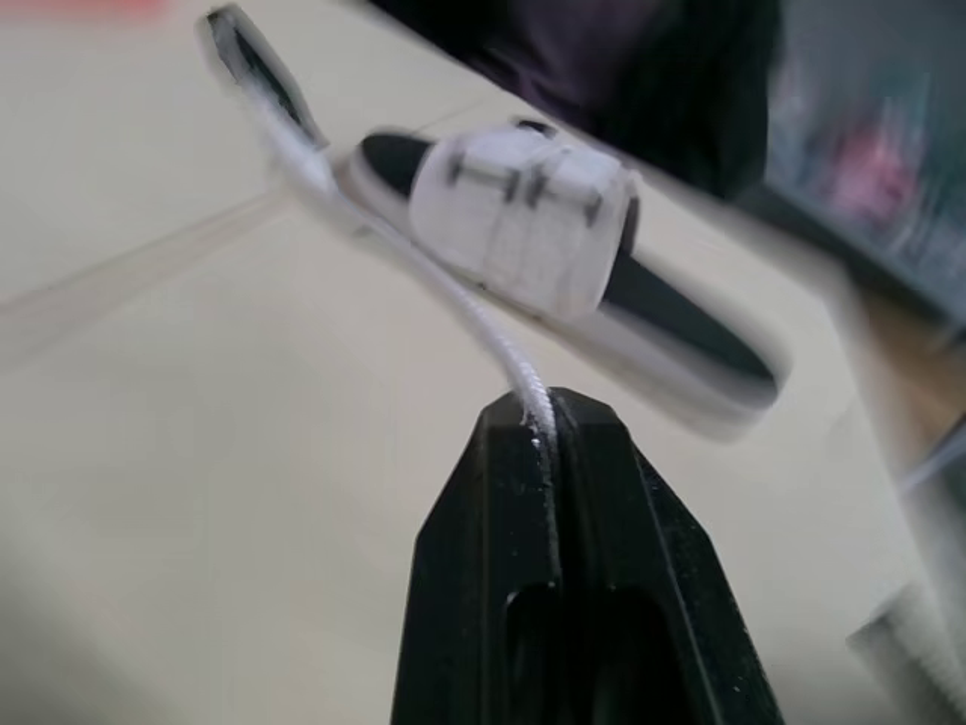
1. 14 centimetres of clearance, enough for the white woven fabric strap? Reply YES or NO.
YES
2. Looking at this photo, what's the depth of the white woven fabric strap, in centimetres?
28.7
